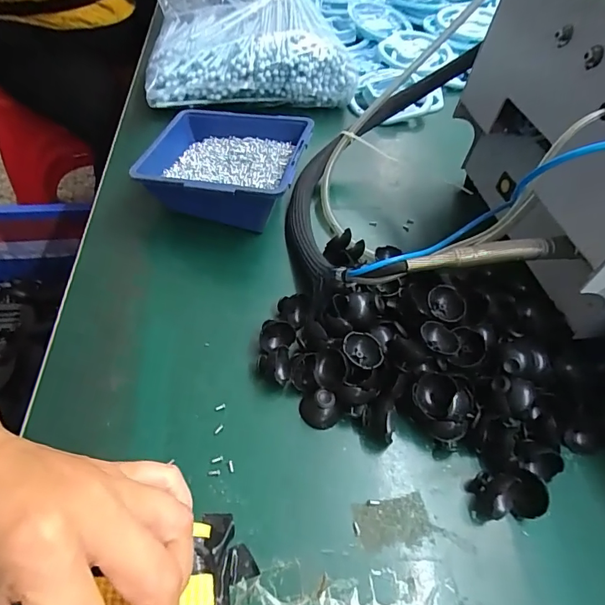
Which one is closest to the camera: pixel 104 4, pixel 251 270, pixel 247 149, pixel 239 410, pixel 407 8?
pixel 239 410

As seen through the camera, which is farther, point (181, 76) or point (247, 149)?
point (181, 76)

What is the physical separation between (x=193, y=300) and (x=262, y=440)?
13.0 centimetres

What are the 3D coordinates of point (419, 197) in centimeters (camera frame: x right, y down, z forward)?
(12.7, -11.7, 49.0)

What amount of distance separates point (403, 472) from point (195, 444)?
13.1 cm

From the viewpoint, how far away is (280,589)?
0.239m

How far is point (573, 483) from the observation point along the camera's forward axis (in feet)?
0.981

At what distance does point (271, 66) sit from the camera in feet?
1.648

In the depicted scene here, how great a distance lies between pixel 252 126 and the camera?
1.401 feet

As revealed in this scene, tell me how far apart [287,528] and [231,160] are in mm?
314

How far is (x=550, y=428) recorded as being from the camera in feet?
0.990

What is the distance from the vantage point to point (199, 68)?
0.511 metres

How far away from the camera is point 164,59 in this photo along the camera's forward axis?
1.648 feet

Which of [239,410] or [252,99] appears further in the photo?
[252,99]

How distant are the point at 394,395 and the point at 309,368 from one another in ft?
0.188

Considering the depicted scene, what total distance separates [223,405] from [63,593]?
0.154 metres

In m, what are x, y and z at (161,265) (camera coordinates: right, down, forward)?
(-0.124, -0.033, 0.372)

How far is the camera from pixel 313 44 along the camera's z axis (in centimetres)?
51.5

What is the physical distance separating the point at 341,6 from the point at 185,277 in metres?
0.702

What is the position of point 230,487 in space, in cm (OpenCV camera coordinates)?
(-4.4, 11.0, 26.5)

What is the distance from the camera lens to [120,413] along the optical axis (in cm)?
28.3

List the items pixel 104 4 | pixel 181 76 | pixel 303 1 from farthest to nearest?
pixel 104 4 → pixel 303 1 → pixel 181 76

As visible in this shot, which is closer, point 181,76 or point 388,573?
point 388,573
